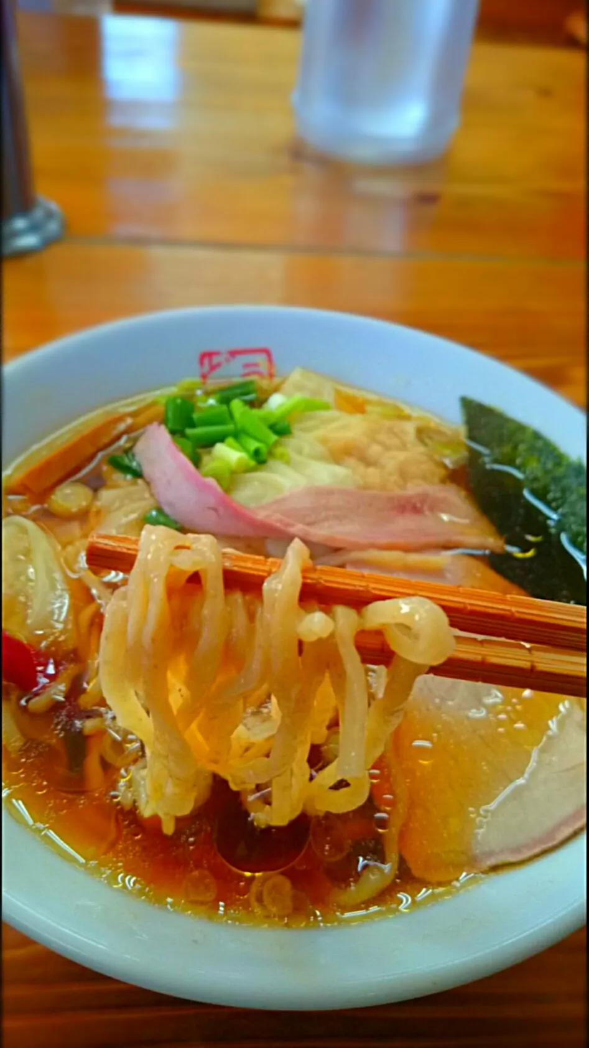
[request] please estimate depth for the red logo on bowl at pixel (x=236, y=364)
Use centimetres.
[reply] About 38.2 centimetres
[request] For this image, is the camera closer to the point at (x=25, y=310) or not, when compared with the point at (x=152, y=474)?
[reply] No
[request] Determine whether the pink-edged pork slice at pixel (x=315, y=508) is positioned farther from the camera than the point at (x=94, y=297).
[reply] No
[request] How far is the red logo on bowl at pixel (x=236, y=364) from the pink-edged pork slice at pixel (x=315, y=508)? Use centimetres.
[reply] About 7.3 centimetres
[request] How far away does the point at (x=297, y=213) sit from the point where this was shot? Use centimetres.
[reply] About 50.3 centimetres
